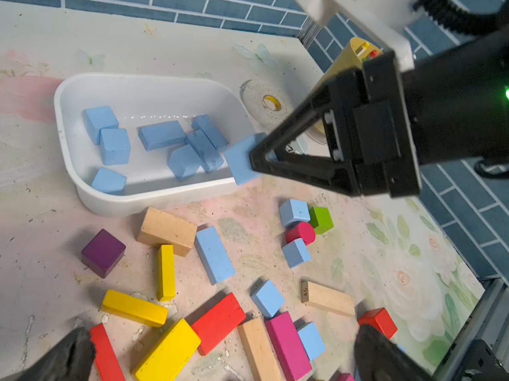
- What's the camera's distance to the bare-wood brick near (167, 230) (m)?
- around 0.295 meters
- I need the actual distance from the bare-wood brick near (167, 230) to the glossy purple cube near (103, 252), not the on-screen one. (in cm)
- around 6.6 centimeters
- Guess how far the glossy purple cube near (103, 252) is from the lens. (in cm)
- around 25.8 centimeters
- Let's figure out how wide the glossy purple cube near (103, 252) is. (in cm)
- around 3.2 centimeters
